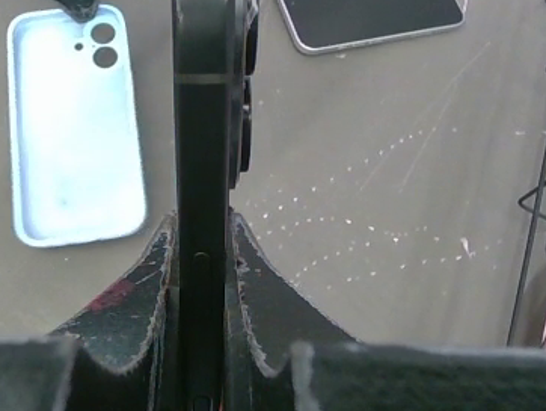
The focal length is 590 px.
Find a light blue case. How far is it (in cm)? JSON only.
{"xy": [76, 148], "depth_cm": 38.1}
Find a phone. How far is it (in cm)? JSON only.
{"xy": [344, 8], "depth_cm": 45.6}
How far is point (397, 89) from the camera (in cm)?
44.0
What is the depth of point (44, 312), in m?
0.34
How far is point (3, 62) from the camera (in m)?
0.40
